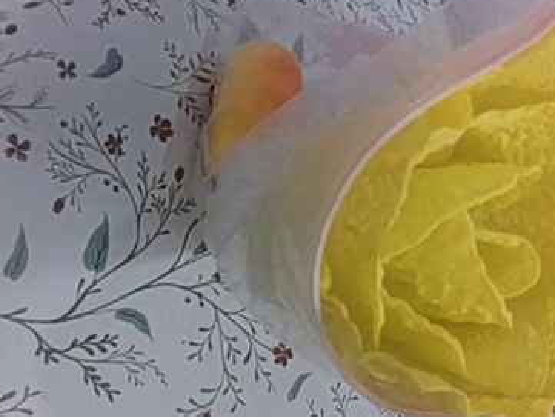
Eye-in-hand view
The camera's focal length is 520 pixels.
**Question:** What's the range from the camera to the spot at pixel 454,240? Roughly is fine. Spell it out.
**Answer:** Thirteen centimetres

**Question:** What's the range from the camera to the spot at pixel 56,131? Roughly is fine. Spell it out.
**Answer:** Twenty-five centimetres

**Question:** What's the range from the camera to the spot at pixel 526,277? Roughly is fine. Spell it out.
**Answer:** Fourteen centimetres

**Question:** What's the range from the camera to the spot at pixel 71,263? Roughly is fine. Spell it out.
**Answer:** Twenty-five centimetres

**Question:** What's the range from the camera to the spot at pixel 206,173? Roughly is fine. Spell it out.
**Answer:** Thirty-two centimetres

